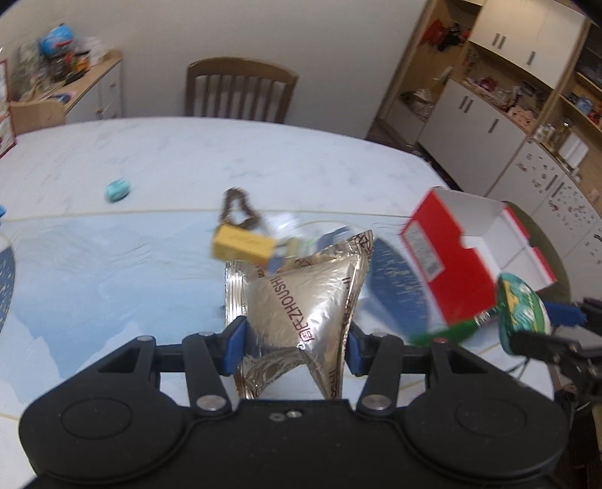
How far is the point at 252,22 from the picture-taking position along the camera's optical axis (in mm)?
831

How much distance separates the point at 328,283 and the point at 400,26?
1.453 metres

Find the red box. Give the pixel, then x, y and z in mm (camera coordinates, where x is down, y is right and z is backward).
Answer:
(467, 260), at (4, 235, -334)

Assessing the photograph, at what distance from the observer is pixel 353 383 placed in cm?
28.5

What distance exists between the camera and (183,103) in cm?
104.4

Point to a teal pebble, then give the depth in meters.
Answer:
(117, 190), 0.342 meters

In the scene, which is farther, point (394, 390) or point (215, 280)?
point (215, 280)

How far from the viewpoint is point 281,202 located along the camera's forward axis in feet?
1.439

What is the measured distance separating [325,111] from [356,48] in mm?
376

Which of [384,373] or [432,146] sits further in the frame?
[432,146]

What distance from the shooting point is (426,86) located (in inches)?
92.23

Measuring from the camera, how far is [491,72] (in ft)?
5.685

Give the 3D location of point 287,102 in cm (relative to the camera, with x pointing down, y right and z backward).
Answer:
(-65.2, -3.3, -105.4)

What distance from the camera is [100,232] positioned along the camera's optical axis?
12.25 inches

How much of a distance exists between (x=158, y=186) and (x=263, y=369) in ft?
1.193

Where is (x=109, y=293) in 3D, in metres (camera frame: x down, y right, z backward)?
(0.042, -0.211, -0.268)

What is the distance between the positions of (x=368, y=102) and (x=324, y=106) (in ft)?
0.817

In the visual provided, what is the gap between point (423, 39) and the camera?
208.0 centimetres

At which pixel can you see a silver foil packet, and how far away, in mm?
(301,301), 137 mm

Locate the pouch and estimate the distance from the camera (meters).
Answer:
(521, 312), 0.146 meters
